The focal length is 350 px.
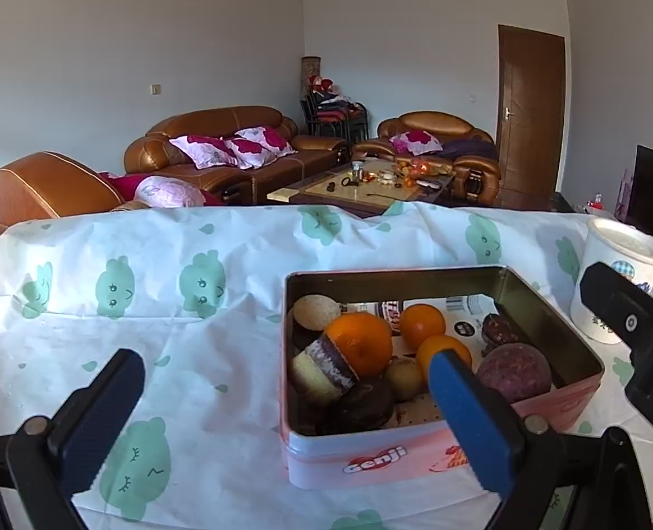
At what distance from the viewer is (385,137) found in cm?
380.1

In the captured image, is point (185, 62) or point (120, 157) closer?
point (120, 157)

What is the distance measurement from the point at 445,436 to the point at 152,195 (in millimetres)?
1352

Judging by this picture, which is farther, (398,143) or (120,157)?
(398,143)

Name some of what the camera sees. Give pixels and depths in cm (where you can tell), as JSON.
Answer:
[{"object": "purple round fruit", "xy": [513, 370], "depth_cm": 16.8}, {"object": "lidded white mug", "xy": [597, 256]}, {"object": "tablecloth", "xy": [161, 297], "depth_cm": 28.7}, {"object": "pink open tin", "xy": [407, 457], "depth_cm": 14.4}]

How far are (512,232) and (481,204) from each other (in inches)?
121.92

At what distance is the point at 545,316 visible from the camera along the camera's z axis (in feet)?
0.739

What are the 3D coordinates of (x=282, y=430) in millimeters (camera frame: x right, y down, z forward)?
(-18, 74, 140)

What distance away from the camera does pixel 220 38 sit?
2.775m

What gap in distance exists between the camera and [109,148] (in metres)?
2.094

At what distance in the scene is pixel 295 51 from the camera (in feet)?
12.859

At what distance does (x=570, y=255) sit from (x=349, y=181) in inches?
65.80

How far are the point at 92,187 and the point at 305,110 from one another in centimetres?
353.3

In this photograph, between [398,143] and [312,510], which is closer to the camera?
[312,510]

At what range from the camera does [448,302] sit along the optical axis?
29.3cm

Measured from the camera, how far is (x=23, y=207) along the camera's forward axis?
0.885 meters

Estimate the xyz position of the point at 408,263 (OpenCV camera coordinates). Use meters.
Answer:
(0.077, -0.002, 0.315)

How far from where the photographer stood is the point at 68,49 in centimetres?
150.0
